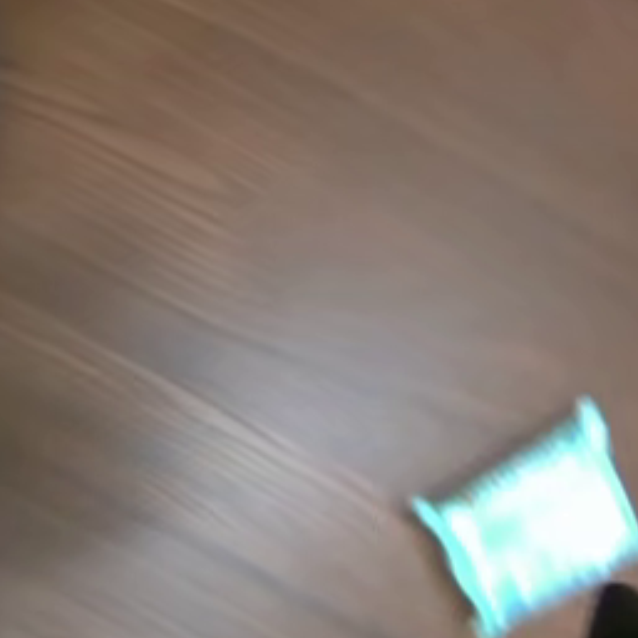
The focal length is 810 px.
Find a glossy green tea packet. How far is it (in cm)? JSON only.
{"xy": [537, 530], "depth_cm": 46.4}
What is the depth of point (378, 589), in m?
0.47
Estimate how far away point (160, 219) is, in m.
0.48
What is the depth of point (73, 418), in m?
0.46
